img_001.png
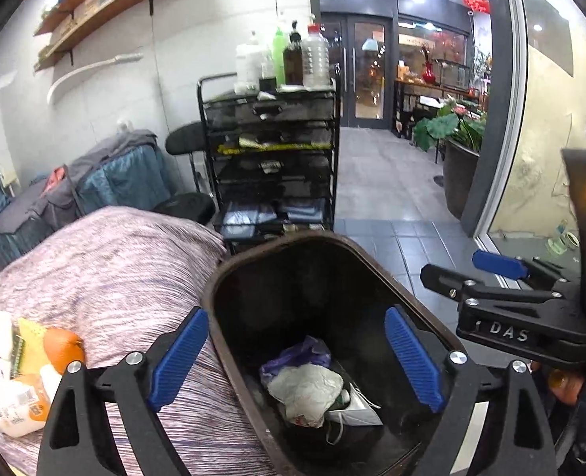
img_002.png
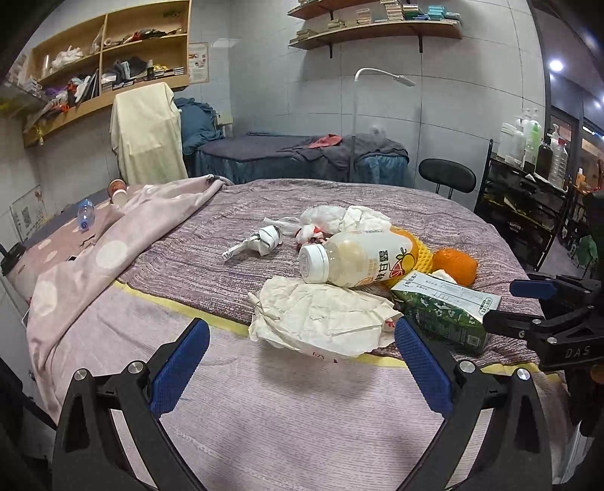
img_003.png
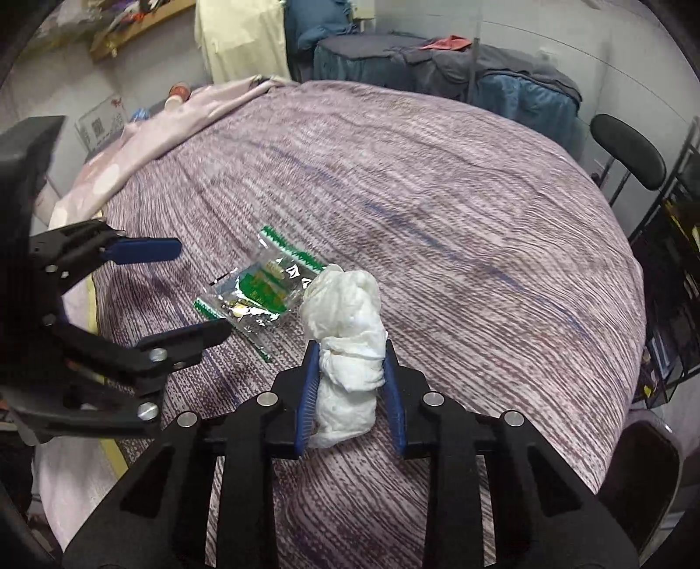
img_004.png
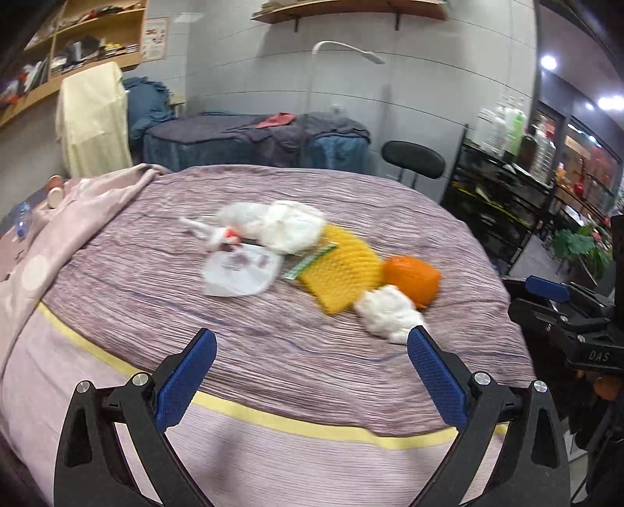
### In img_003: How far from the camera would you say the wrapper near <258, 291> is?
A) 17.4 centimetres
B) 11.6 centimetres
A

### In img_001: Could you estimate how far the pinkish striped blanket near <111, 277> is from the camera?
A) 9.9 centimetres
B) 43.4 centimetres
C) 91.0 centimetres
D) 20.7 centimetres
D

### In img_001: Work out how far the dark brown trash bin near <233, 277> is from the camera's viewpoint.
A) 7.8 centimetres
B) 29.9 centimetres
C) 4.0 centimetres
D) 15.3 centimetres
B

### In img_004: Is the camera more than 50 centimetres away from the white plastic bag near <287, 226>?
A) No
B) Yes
A

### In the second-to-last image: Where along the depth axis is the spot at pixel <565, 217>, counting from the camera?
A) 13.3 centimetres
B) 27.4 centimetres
A

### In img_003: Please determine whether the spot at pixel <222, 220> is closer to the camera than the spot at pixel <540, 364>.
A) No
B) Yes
A

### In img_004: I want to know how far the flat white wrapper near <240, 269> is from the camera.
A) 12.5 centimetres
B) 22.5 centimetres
B

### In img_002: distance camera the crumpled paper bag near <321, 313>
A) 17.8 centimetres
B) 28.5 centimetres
A

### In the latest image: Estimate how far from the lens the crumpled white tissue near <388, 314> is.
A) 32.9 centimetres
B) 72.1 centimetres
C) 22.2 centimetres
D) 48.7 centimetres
C

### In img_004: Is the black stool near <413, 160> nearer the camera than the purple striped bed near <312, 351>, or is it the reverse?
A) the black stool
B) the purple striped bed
B

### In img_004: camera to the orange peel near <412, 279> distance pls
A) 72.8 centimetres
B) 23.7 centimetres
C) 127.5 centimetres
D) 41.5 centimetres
B

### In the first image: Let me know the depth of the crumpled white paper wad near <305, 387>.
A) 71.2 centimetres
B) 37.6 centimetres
B

